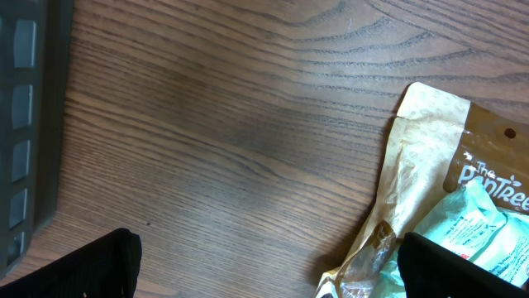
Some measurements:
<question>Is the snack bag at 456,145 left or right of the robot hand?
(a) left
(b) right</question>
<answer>(b)</answer>
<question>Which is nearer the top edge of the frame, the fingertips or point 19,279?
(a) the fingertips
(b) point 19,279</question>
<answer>(a)</answer>
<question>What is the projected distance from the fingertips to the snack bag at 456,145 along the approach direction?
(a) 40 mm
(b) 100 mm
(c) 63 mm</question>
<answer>(b)</answer>
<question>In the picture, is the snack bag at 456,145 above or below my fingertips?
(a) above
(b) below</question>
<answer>(a)</answer>
